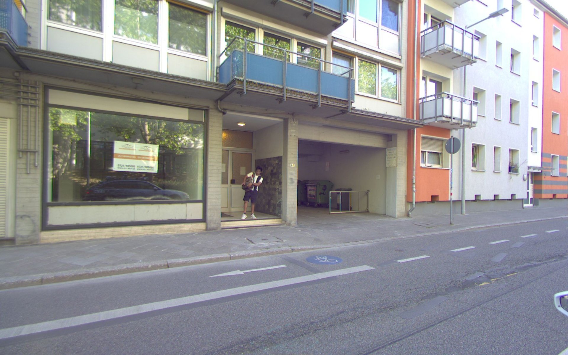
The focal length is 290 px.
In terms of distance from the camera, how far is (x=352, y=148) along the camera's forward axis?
1451cm

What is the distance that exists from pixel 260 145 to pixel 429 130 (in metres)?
7.58

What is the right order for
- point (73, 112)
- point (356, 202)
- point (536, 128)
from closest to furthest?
point (73, 112) → point (356, 202) → point (536, 128)

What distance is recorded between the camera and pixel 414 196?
41.0 feet

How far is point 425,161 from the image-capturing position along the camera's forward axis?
1341 centimetres

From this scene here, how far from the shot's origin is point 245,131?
11979mm

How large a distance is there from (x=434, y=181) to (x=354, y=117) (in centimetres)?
554

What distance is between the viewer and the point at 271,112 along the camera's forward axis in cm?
919

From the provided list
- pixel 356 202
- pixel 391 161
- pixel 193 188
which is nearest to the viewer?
pixel 193 188

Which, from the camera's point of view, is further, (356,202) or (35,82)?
(356,202)

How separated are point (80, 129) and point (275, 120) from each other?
8.68 meters

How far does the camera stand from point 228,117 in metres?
9.53

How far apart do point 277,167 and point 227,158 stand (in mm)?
2289

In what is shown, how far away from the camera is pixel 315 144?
16.4 m

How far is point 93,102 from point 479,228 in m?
12.2

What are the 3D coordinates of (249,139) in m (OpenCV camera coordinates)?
(-1.47, -1.56, 11.72)

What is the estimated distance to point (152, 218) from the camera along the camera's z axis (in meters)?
7.51

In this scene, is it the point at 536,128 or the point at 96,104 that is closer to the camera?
the point at 96,104

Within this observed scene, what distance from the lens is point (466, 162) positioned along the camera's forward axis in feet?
47.4

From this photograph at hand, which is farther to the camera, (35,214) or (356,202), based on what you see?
(356,202)

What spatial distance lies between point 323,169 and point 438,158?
5823 mm

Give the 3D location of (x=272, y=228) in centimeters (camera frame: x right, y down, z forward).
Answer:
(-41, 138, 855)

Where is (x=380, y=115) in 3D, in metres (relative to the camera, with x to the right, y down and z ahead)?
(3.33, -2.16, 10.23)
